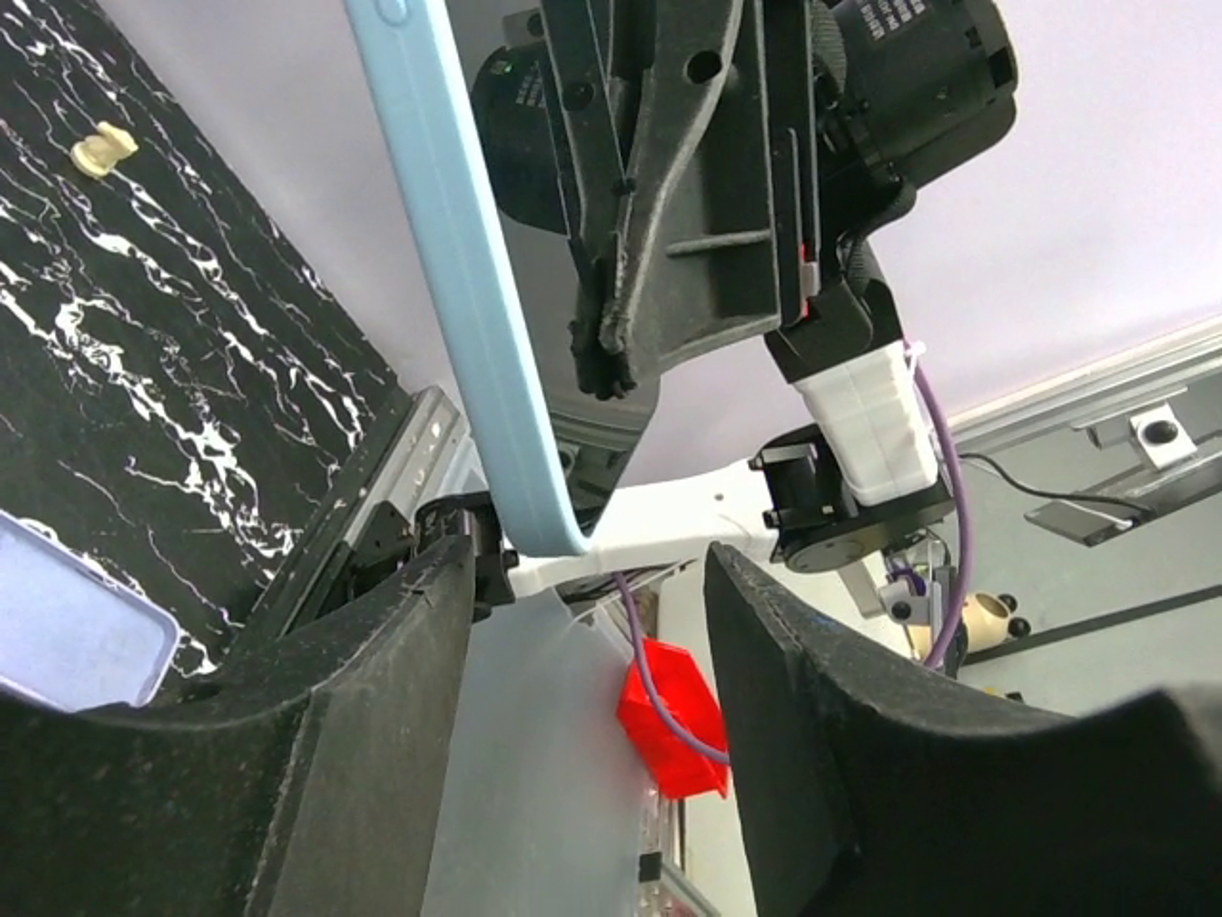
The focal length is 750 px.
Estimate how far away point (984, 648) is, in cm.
279.8
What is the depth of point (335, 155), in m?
0.662
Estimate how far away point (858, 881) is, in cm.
6.8
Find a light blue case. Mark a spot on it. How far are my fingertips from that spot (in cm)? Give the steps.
Where the fingertips would meet: at (587, 556), depth ≈ 14.9 cm
Light blue case: at (405, 37), depth ≈ 8.7 cm
Forward = object depth - fingertip depth = 8.7 - 14.9 = -6.2 cm
Right of the fingertips ≈ -2.1 cm
Down from the fingertips ≈ -6.8 cm
Straight-line distance = sqrt(forward^2 + right^2 + down^2) = sqrt((-6.2)^2 + (-2.1)^2 + (-6.8)^2) = 9.4 cm
